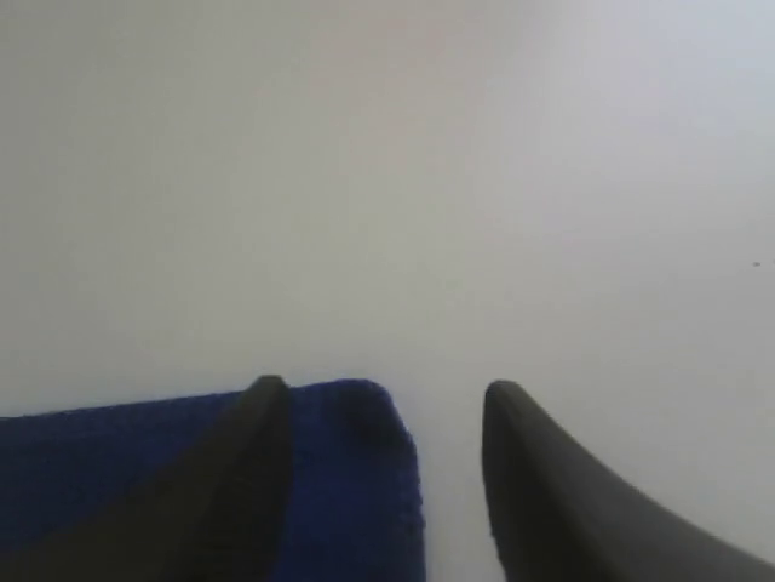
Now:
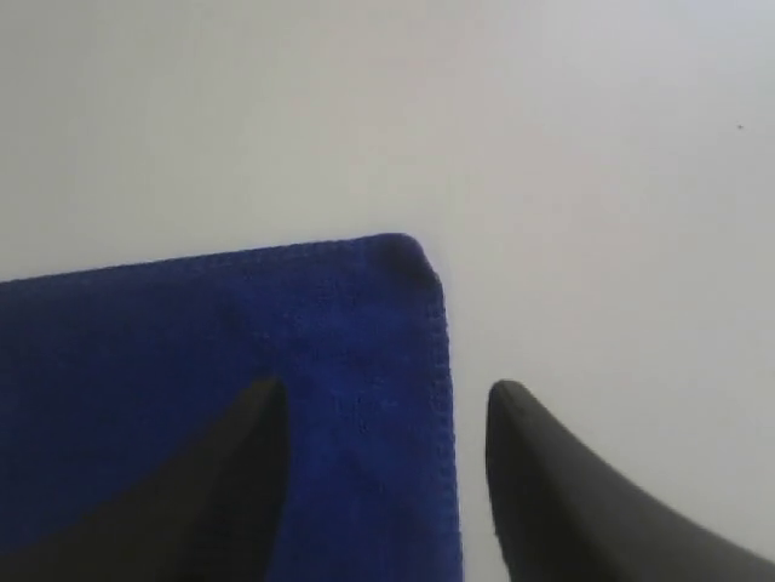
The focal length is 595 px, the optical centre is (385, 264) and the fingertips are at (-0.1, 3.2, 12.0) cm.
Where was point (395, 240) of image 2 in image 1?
[358, 388]
